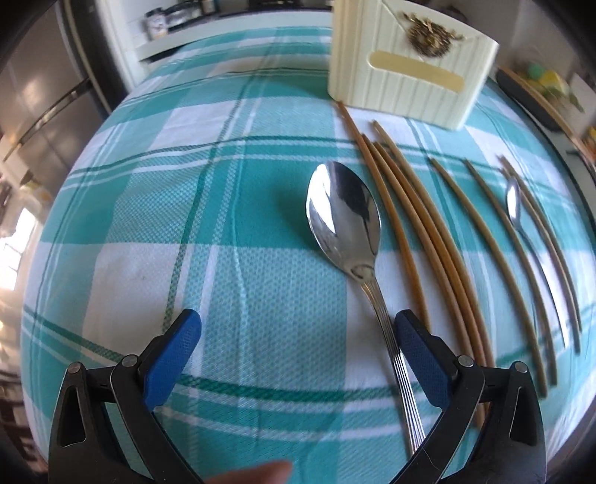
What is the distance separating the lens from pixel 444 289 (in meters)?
0.113

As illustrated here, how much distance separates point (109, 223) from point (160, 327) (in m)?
0.103

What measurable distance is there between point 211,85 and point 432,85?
0.852ft

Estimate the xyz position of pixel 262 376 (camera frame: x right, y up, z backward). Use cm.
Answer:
(-1.7, -6.3, -9.9)

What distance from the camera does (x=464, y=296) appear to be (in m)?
0.107

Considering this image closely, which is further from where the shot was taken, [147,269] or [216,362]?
[147,269]

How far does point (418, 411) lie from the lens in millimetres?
85

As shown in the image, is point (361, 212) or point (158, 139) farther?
point (158, 139)

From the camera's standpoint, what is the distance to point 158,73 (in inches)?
11.80

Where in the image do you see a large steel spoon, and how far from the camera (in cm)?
[345, 220], 12.5 cm

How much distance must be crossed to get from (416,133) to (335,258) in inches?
6.19

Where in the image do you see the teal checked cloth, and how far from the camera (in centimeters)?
[224,223], 13.6 centimeters

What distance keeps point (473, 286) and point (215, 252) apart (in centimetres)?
16.2

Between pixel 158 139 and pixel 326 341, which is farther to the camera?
pixel 158 139

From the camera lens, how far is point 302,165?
0.515 feet

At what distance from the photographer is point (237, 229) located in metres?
0.135

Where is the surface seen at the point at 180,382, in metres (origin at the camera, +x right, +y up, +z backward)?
(-0.061, -0.072, -0.095)

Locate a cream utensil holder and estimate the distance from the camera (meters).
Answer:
(406, 75), 0.147 meters

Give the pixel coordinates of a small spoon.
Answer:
(516, 209)

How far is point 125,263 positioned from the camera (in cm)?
12.5

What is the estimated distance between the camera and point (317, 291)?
0.387ft
